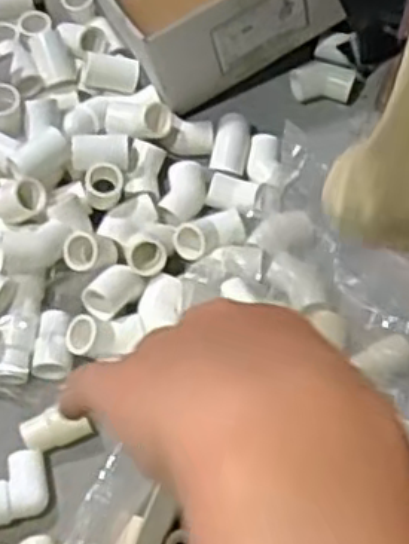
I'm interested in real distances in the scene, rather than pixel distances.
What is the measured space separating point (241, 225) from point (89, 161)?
14.1cm

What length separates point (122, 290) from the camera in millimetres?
744

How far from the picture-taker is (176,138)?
0.829 m

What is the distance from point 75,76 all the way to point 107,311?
0.241m

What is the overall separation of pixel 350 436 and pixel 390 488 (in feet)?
0.046

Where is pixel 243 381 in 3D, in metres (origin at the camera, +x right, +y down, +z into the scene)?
(0.009, 0.024, 0.211)

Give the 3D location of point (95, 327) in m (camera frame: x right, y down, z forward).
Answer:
(-0.085, 0.043, 0.727)

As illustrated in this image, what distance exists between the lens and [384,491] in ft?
0.642

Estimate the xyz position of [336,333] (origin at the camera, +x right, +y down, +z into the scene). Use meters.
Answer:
(0.105, 0.048, 0.739)

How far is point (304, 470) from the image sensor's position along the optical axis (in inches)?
7.56

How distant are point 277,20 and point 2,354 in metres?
0.373

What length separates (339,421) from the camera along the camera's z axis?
205 mm

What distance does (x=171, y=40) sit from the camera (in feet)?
2.513

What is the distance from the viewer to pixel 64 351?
2.371 ft

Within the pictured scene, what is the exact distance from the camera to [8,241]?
2.413ft

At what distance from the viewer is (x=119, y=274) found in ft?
2.437
